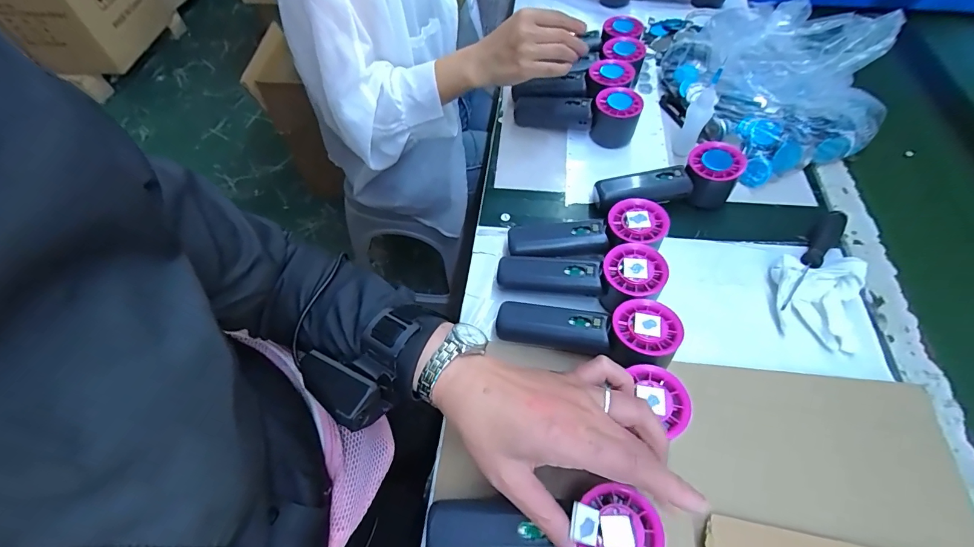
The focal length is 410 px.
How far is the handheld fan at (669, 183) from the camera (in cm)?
46.0
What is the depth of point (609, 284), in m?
0.385
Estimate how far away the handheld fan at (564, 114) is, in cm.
53.6
